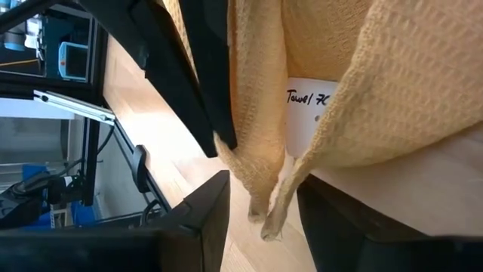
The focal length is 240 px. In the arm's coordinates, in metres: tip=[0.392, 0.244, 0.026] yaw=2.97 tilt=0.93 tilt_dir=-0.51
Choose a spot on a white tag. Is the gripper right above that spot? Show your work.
White tag: at (309, 91)
Spot straight below the gripper: (308, 169)
Offset right in the image ~ 0.011 m
Offset up in the image ~ 0.038 m
Image right, in the arm's axes = (cos(yaw), sin(yaw)) = (cos(2.97), sin(2.97)) = (-0.985, 0.171)
Image up, in the arm's axes = (-sin(yaw), cos(yaw)) = (-0.171, -0.985)
Move = offset right * image right + offset up * image up = 0.011 * (-0.985, 0.171) + 0.038 * (-0.171, -0.985) = (-0.017, -0.036) m
New position = tip + move = (0.392, 0.244) + (-0.017, -0.036) = (0.375, 0.208) m
Distance to move = sqrt((-0.017)**2 + (-0.036)**2) = 0.040 m
Lined up (within 0.02 m)? 0.040 >= 0.02, so no
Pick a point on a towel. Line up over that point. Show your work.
Towel: at (396, 48)
Spot straight below the gripper: (308, 169)
Offset right in the image ~ 0.050 m
Offset up in the image ~ 0.047 m
Image right, in the arm's axes = (cos(yaw), sin(yaw)) = (cos(2.97), sin(2.97)) = (-0.985, 0.171)
Image up, in the arm's axes = (-sin(yaw), cos(yaw)) = (-0.171, -0.985)
Move = offset right * image right + offset up * image up = 0.050 * (-0.985, 0.171) + 0.047 * (-0.171, -0.985) = (-0.057, -0.038) m
New position = tip + move = (0.392, 0.244) + (-0.057, -0.038) = (0.335, 0.206) m
Distance to move = sqrt((-0.057)**2 + (-0.038)**2) = 0.069 m
Lined up before the move (within 0.02 m)? 0.069 >= 0.02, so no
